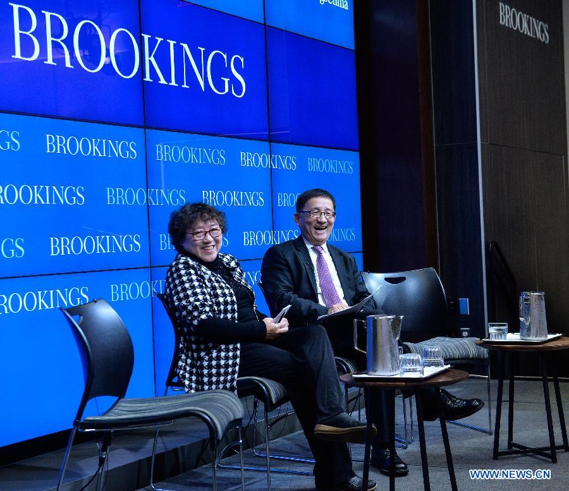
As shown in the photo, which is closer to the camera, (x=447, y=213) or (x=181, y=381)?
(x=181, y=381)

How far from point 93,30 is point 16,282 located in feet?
4.57

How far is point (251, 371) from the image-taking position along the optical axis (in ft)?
11.4

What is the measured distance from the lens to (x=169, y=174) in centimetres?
450

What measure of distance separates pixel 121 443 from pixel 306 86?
9.57 ft

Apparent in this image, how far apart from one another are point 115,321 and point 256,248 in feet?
7.16

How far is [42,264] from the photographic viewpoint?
12.4ft

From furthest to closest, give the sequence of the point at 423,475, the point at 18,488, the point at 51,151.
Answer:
the point at 51,151 → the point at 18,488 → the point at 423,475

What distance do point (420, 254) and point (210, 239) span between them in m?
2.92

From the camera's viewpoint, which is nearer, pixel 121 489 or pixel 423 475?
pixel 423 475

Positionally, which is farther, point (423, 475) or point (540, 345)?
point (540, 345)

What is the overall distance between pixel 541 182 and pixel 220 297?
4.25 metres

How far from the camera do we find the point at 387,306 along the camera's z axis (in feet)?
15.0

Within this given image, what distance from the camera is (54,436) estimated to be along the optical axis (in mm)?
3844

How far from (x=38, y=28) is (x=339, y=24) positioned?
9.31 feet

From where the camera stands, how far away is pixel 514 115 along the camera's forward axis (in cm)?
639

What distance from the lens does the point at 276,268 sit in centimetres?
404

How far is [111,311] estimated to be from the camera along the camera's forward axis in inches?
119

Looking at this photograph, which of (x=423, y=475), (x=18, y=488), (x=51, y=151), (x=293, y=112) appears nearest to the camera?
(x=423, y=475)

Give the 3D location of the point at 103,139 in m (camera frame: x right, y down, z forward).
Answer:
(-0.95, -0.56, 4.11)

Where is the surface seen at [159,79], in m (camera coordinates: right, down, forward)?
(-0.72, -0.95, 4.46)

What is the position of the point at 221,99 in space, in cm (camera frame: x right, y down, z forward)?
(-39, -91, 488)

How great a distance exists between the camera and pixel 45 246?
3795mm
